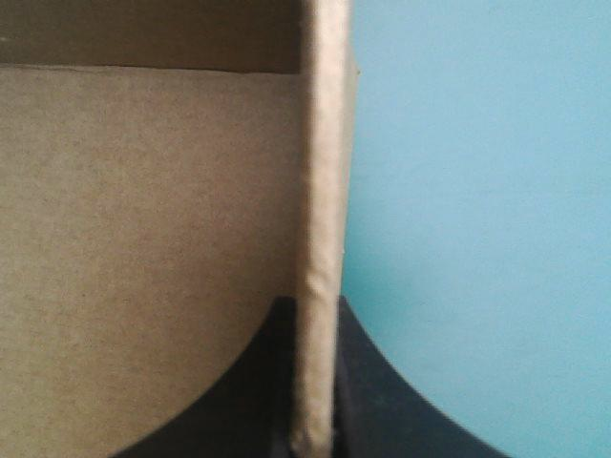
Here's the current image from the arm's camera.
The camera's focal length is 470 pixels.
1. Range to the point at (125, 303)? In centimeters, please.
18.6 cm
2. Say the depth of the point at (138, 206). In centimeters, please.
18.3 cm
3. How much further away from here is the point at (517, 28) than the point at (328, 431)? In centimeters, please.
11.3 cm
4. How far away does the point at (557, 316) sit from the point where this was shot? In centimeters, please.
20.2 cm
5. How far does the camera sit from the point at (433, 390)? In centimeters, please.
20.7 cm
6. How far does the camera sit from the point at (537, 284)? In centimeters, please.
20.2 cm
7. How far from the point at (557, 316) is the point at (517, 28)? In centimeters, please.
12.1 cm
